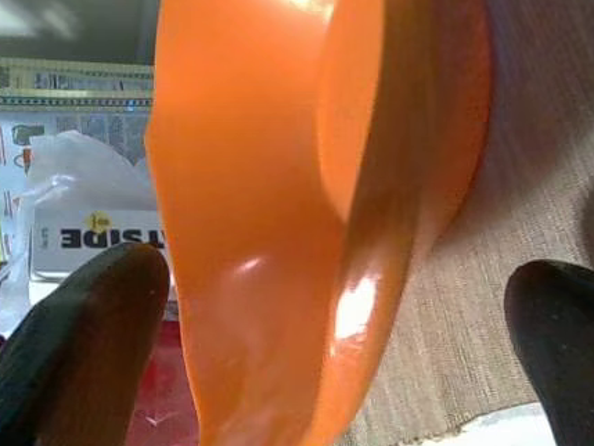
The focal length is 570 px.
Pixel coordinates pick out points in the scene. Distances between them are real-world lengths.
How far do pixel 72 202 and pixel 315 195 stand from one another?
17.4cm

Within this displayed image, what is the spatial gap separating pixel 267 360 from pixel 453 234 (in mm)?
68

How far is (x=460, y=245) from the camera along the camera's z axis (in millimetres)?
138

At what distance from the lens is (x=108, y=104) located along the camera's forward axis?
391 millimetres

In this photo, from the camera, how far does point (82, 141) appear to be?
1.143 feet

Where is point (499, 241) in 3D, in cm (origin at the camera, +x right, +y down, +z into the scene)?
(4.5, 0.4, 12.5)

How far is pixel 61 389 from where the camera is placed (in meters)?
0.066

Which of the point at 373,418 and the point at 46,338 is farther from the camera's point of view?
the point at 373,418

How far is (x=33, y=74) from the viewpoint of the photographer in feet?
1.310

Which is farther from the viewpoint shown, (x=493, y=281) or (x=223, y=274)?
(x=223, y=274)

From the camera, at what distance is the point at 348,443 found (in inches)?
7.97

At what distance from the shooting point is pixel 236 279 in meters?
0.202

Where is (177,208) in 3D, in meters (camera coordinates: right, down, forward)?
(-0.049, -0.006, 0.228)

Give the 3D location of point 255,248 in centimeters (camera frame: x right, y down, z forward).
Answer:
(-1.5, 1.0, 20.6)

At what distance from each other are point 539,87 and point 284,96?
0.121 metres

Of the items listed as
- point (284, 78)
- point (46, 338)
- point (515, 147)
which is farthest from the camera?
point (284, 78)

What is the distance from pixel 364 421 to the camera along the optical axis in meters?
0.188

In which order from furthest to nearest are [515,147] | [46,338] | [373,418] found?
1. [373,418]
2. [515,147]
3. [46,338]

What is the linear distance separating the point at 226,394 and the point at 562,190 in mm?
114

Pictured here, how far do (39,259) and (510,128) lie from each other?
0.252 metres

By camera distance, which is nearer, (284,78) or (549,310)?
(549,310)

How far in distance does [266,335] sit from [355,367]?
0.093 metres

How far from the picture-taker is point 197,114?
0.760 feet
